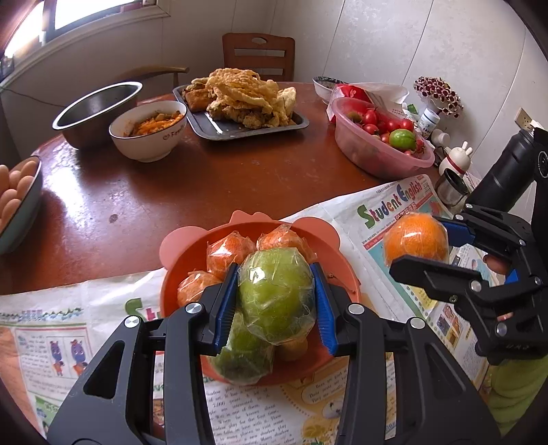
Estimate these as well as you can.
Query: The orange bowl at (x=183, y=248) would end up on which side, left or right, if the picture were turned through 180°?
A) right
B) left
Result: A)
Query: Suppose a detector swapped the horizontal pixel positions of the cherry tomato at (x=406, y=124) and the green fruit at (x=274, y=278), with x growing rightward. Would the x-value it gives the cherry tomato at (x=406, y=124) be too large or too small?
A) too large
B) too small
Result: B)
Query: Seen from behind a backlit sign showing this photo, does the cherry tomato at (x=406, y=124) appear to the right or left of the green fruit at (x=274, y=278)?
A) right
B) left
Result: B)
